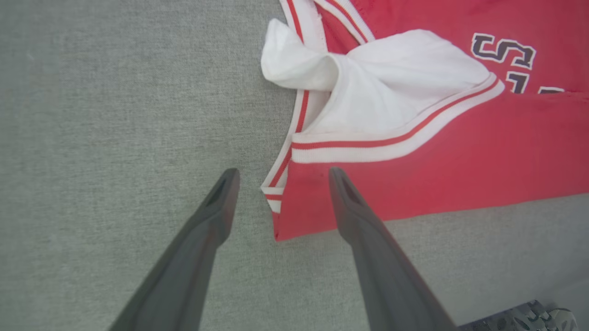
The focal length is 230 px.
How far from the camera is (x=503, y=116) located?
0.18 m

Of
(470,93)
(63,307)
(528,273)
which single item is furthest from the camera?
(528,273)

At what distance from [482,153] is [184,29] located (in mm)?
236

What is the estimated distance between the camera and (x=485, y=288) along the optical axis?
183 millimetres

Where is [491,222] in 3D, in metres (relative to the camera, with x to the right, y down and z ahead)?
(0.163, 0.053, 0.179)

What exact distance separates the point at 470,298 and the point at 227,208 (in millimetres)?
222

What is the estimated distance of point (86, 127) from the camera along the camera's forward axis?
0.13 meters

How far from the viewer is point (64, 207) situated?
0.421 feet

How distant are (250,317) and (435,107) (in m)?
0.19

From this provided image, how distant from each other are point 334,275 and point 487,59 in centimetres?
20.9

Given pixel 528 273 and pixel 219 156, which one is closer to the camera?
pixel 219 156

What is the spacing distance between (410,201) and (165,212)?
16.6cm

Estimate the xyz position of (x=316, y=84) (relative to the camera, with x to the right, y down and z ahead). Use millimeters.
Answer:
(15, -47, 144)

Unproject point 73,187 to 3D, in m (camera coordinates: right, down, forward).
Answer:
(-0.131, 0.018, 0.130)

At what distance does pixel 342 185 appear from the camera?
0.09m

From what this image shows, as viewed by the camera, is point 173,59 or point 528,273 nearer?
point 173,59

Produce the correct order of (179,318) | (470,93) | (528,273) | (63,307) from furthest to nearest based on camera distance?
(528,273) > (470,93) > (63,307) > (179,318)

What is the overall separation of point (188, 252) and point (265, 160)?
3.48 inches

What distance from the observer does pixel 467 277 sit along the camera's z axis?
0.18 m

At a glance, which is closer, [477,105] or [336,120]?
[336,120]

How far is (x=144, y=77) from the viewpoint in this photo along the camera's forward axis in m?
0.14

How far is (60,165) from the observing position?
0.13 m

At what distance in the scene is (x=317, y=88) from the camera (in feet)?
0.48
